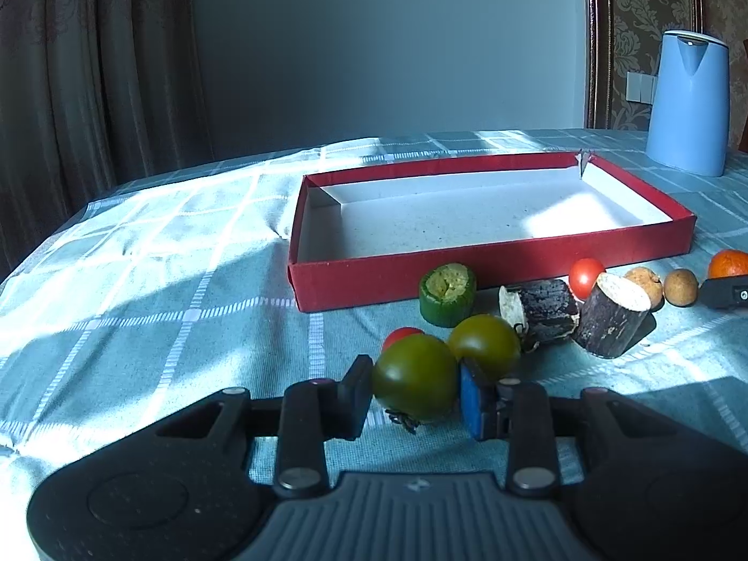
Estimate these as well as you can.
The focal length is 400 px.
[request] If the camera had to dodge the blue kettle, which way should it dodge, right or left?
A: right B: left
[reply] B
[request] Cropping steadily from the left border, which object starts losing pixels first: the blue kettle or the green tomato at x=416, y=383?
A: the blue kettle B: the green tomato
[reply] B
[request] Would an on-camera flash light the blue kettle more strongly than the green tomato at x=416, y=383?
A: yes B: no
[reply] B
[request] Moving straight at a fixed speed, which of the green cucumber chunk or the blue kettle would take the camera more seconds to touch?
A: the blue kettle B: the green cucumber chunk
[reply] A
[request] If a fog effect that thickens with distance were added to this image, which of the green tomato at x=416, y=383 or the green cucumber chunk would stay more clearly visible?
A: the green tomato B: the green cucumber chunk
[reply] A
